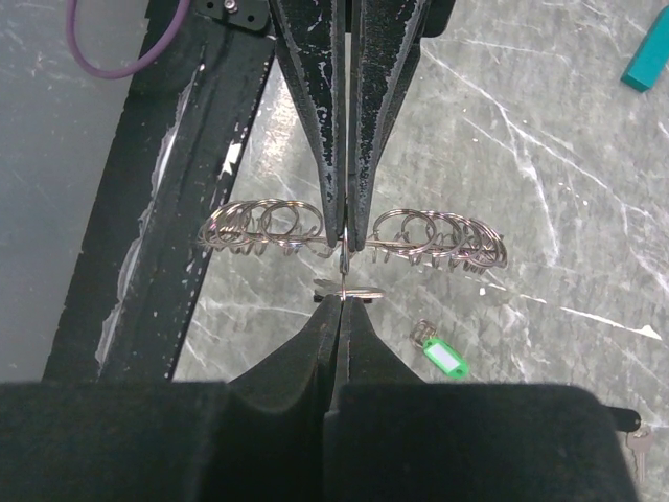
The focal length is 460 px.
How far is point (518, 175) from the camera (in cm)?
42.8
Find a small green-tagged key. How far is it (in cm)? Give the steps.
Pixel: (439, 352)
Edges: (427, 340), (464, 377)
Apparent size = √((464 − 427)² + (377 − 340)²) = 52 px
Real size ≈ 5.1 cm
Depth = focal length × real size ÷ apparent size = 460 × 5.1 ÷ 52 = 45.1 cm
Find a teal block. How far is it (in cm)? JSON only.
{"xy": [667, 30], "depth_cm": 41.3}
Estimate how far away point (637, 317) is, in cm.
42.9
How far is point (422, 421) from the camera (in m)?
0.031
